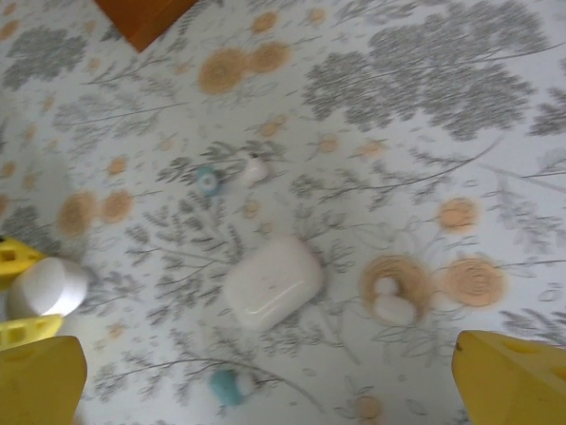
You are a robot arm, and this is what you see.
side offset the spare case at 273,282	4 mm right.
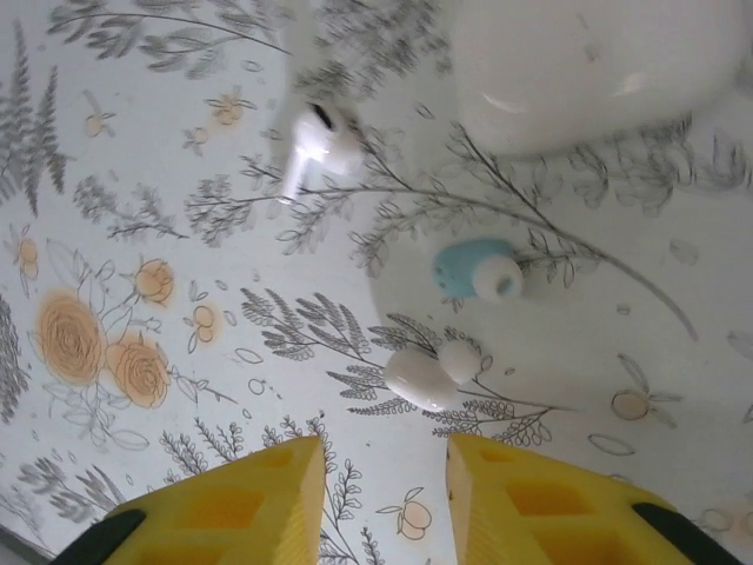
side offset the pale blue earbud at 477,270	24 mm right.
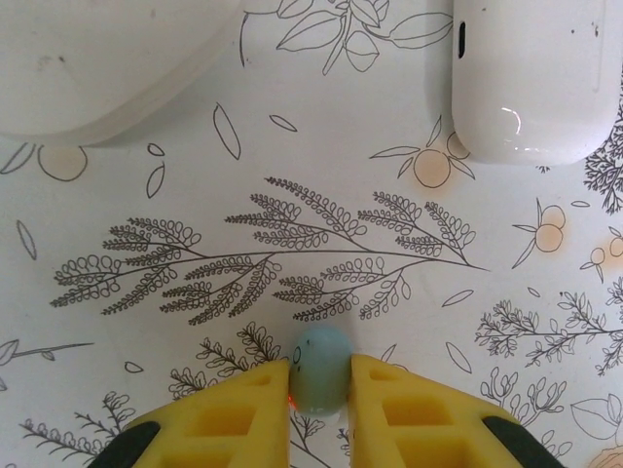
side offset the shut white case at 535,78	52 mm right.
